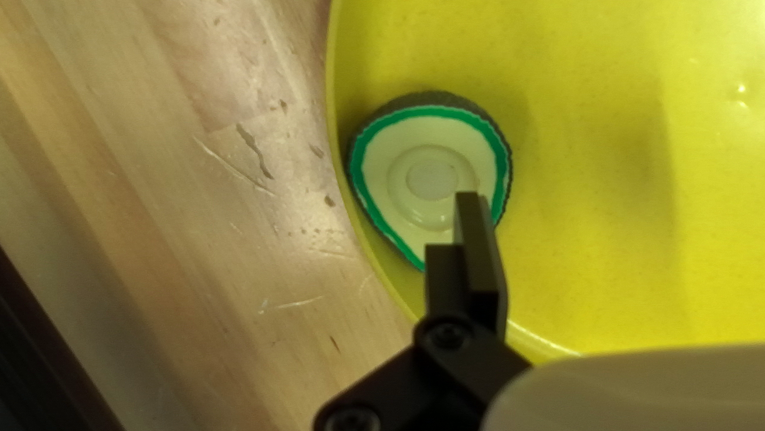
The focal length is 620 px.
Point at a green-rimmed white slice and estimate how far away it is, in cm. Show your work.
Position in the image: (428, 151)
Opposite edges: (365, 211), (498, 128)
Size in the image = sqrt((498 - 365)^2 + (211 - 128)^2) = 157 px
Physical size ≈ 4.9 cm
Depth = focal length * physical size / size in the image = 620 * 4.9 / 157 = 19.4 cm
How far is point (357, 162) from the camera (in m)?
0.185
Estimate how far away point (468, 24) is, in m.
0.188
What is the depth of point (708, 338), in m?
0.236
